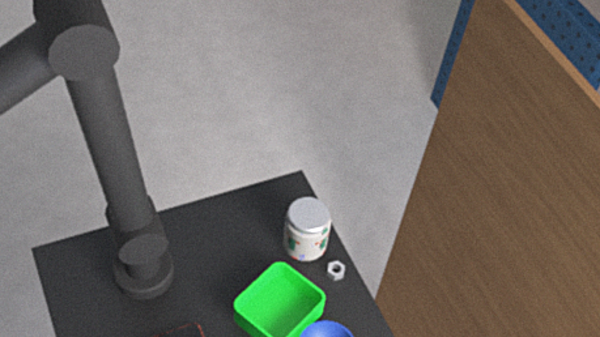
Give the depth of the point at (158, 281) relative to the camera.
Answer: 1.40 m.
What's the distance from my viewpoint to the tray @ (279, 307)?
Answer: 1.42 m.
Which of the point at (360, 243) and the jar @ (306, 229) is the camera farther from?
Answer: The point at (360, 243).
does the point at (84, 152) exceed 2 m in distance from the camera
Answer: Yes.
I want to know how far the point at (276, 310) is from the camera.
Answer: 1.41 m.
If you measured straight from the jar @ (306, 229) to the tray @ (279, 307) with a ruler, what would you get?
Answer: 0.16 m.
